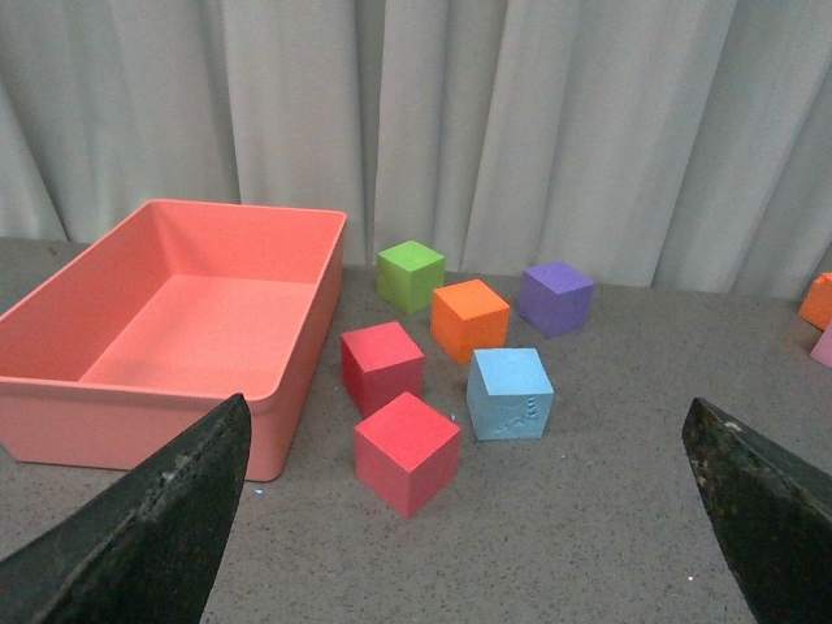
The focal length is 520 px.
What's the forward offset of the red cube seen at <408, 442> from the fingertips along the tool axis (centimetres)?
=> Approx. 21 centimetres.
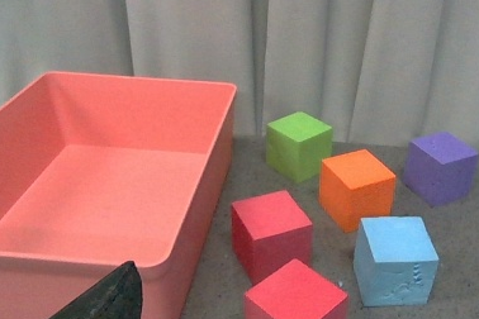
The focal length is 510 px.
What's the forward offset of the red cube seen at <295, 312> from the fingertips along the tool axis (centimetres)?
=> Approx. 20 centimetres.
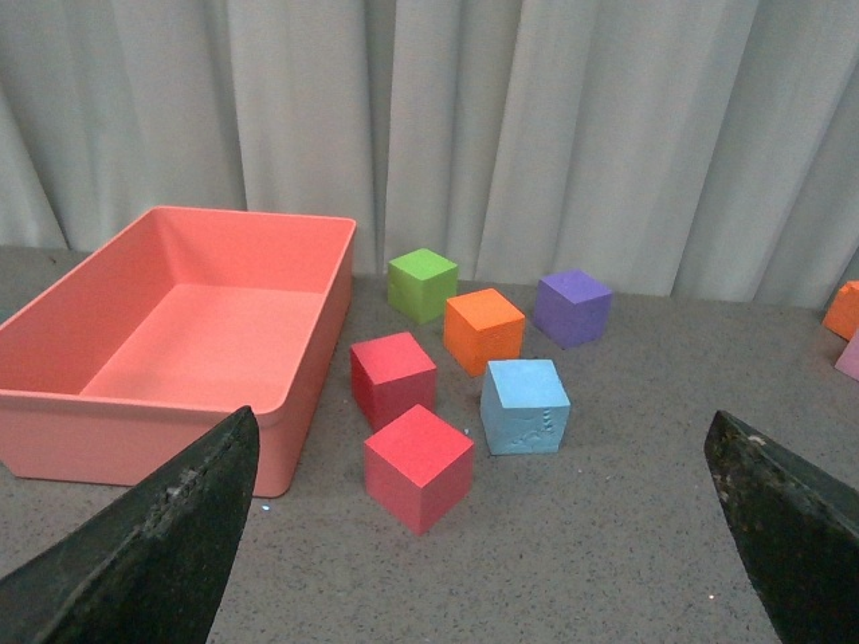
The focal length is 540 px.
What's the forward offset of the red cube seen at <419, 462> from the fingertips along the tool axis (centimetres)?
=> Approx. 20 centimetres.
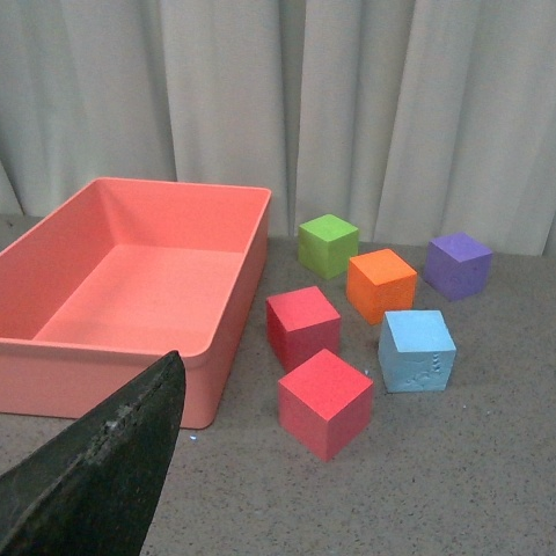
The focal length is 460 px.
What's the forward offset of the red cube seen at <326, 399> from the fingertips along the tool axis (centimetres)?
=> Approx. 20 centimetres.
